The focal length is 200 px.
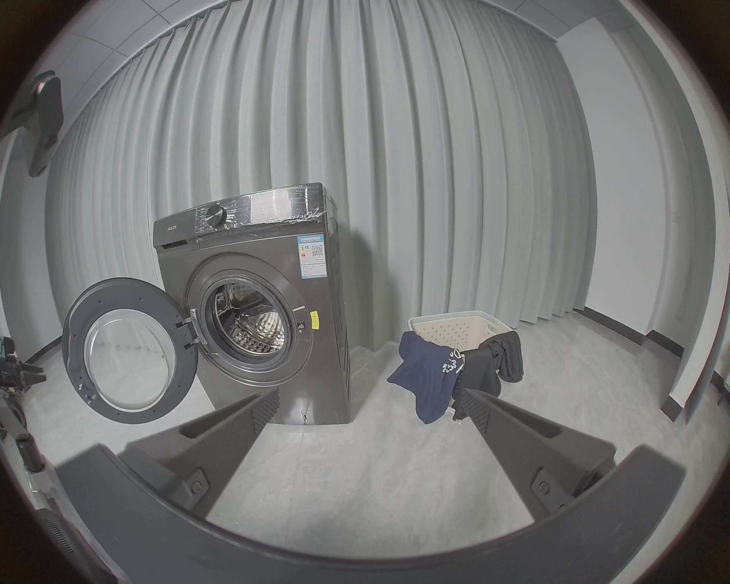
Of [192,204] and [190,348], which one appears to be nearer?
[190,348]

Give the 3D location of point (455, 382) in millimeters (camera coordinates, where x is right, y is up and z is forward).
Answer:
(291, -296, 575)

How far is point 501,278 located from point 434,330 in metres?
0.695

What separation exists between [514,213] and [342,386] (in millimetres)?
1422

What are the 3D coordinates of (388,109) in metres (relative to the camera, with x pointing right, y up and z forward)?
(0.126, 1.001, 0.848)

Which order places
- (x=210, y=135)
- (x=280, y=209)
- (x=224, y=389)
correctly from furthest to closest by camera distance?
(x=210, y=135) → (x=224, y=389) → (x=280, y=209)

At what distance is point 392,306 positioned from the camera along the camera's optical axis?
1.204 meters

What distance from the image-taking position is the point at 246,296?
826 millimetres

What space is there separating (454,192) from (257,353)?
1.273 meters

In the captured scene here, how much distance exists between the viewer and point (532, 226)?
1.021 meters

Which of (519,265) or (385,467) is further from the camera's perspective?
(519,265)

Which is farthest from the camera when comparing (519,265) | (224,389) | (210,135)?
(519,265)

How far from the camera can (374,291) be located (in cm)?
106.1

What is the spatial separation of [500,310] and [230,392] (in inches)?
65.63

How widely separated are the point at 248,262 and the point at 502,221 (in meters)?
1.311

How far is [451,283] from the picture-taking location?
1.188 m

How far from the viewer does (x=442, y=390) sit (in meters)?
0.578

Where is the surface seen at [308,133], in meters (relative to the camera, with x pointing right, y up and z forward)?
(-0.298, 0.829, 0.848)

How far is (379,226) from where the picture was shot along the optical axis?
1.012 m

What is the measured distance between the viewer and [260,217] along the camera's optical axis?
0.447 meters

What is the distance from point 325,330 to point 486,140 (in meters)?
1.380

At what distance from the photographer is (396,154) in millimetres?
921

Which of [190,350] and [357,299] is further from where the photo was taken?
[357,299]
